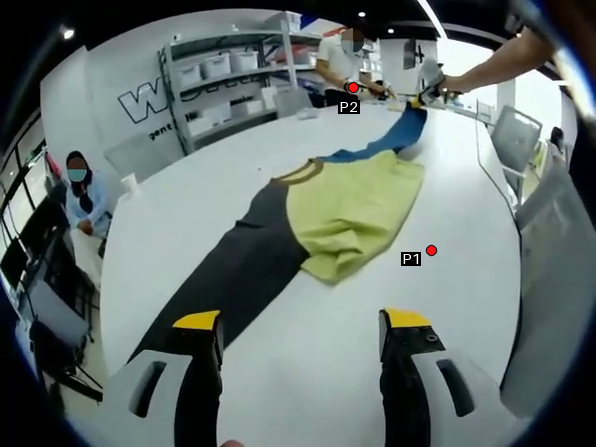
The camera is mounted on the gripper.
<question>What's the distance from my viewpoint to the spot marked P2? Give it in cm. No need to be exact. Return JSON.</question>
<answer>{"estimate_cm": 126}</answer>
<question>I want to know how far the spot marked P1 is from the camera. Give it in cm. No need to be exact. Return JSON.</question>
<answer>{"estimate_cm": 22}</answer>
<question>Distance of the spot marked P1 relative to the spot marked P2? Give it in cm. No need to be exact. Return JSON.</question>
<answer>{"estimate_cm": 154}</answer>
